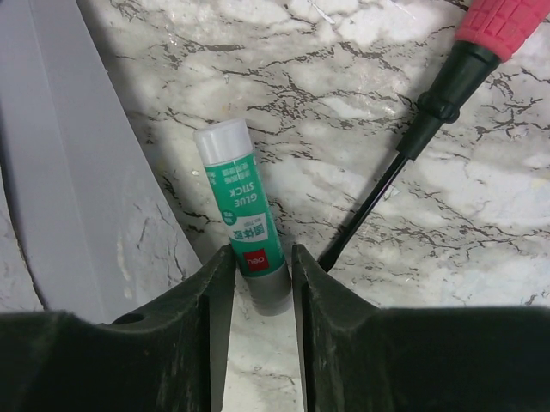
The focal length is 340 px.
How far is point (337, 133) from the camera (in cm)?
13.4
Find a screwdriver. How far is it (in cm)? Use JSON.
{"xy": [495, 27], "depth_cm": 10.5}
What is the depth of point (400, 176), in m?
0.141
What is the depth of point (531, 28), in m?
0.105
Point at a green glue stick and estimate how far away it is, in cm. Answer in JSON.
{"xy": [224, 145], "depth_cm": 11.6}
